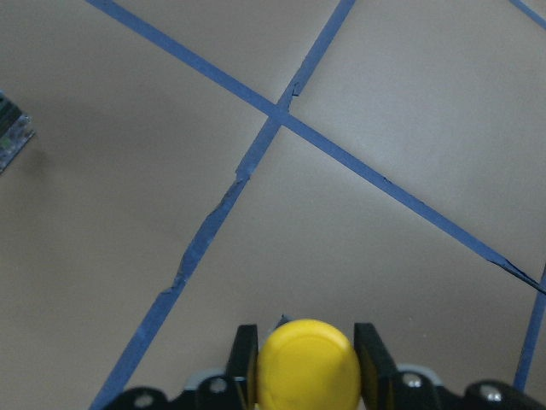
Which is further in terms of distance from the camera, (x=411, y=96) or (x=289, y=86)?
(x=411, y=96)

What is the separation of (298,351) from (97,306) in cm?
12.3

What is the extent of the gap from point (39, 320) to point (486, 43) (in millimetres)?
387

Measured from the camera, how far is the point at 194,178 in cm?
24.1

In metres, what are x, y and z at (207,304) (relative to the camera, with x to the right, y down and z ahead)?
(-0.040, 0.059, 0.227)

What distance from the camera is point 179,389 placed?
0.700ft

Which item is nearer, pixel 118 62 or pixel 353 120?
pixel 118 62

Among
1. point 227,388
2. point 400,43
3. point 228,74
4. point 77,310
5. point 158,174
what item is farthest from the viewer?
point 400,43

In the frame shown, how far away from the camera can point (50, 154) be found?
0.719 feet

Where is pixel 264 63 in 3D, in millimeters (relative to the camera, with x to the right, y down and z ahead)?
(-10, -95, 270)

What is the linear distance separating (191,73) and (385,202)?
0.513ft

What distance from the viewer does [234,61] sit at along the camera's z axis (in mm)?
264

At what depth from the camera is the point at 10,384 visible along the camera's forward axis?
0.192 metres

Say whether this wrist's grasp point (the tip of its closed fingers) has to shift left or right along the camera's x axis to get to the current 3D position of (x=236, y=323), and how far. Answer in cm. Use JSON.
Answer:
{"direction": "left", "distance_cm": 3.5}

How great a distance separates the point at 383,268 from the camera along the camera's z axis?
0.868ft

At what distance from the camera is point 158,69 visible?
0.248m

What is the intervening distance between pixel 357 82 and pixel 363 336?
0.202 m

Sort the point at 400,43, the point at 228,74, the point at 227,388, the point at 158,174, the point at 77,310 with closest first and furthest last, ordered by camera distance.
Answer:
1. the point at 227,388
2. the point at 77,310
3. the point at 158,174
4. the point at 228,74
5. the point at 400,43

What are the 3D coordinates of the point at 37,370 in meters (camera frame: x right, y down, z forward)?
(-0.121, 0.084, 0.197)

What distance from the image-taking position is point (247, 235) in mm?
243

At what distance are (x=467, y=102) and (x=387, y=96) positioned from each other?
0.241ft

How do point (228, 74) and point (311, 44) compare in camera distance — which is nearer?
point (228, 74)

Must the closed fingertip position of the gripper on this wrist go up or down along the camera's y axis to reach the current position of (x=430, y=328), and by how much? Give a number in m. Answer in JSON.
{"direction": "down", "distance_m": 0.025}

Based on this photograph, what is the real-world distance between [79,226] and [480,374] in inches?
10.78

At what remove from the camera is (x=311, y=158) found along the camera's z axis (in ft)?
0.874

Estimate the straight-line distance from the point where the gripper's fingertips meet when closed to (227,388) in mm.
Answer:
56

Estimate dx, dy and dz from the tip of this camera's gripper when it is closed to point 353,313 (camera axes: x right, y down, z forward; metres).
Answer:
(0.037, 0.010, 0.092)
